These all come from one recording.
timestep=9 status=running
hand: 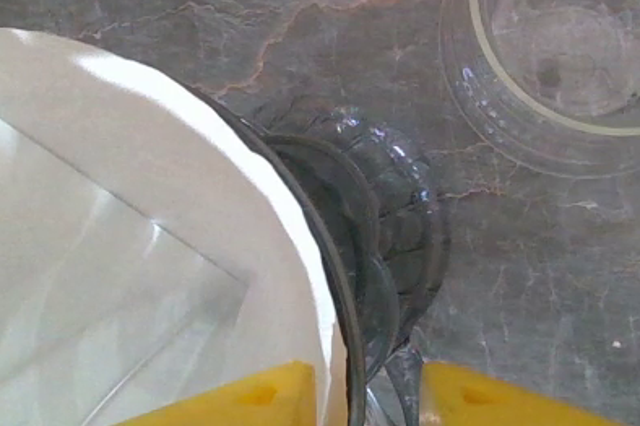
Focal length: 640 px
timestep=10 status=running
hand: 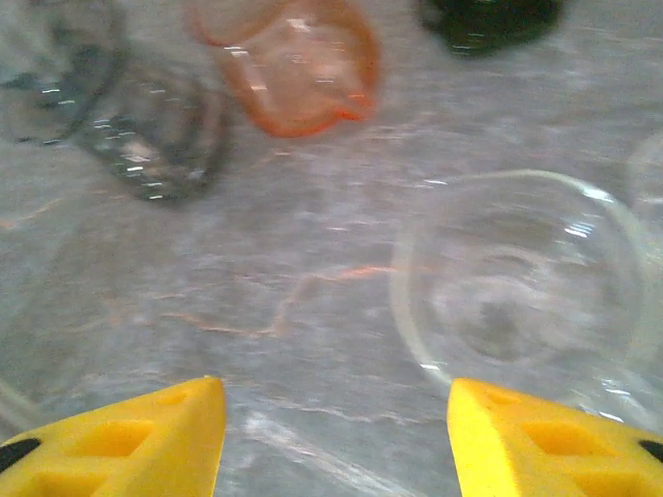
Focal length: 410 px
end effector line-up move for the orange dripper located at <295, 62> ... 3.0 centimeters left / 6.3 centimeters up.
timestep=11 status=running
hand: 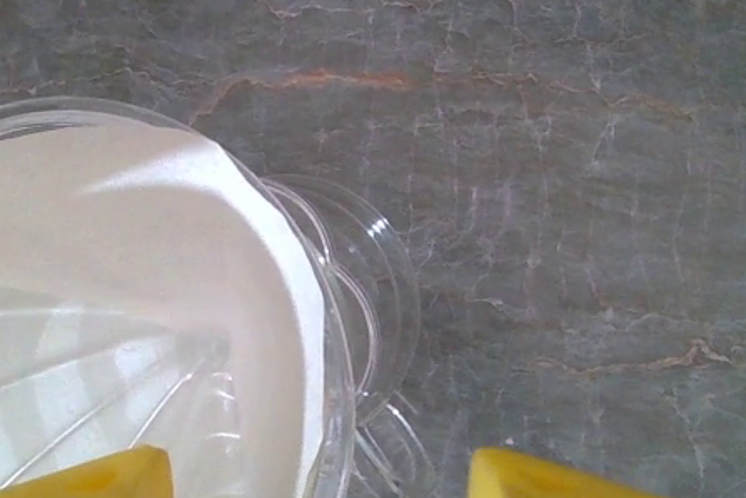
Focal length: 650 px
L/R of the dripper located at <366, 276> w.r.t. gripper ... Right.
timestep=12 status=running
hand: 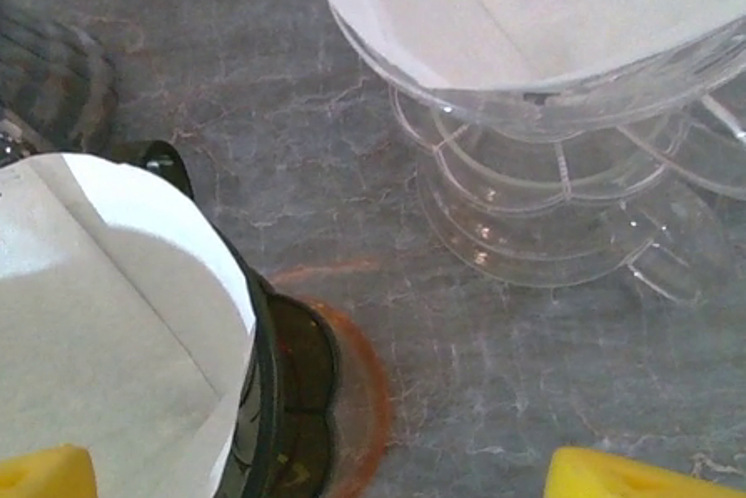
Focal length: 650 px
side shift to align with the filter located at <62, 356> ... 7.2 centimeters left.
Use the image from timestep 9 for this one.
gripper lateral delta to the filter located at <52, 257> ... 6.3 centimeters left.
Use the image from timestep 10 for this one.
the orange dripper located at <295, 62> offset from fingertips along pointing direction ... 25.6 centimeters.
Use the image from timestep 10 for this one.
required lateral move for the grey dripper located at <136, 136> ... Left.
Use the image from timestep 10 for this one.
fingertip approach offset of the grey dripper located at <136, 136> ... 16.6 centimeters.
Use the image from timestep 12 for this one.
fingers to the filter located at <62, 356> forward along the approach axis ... 7.9 centimeters.
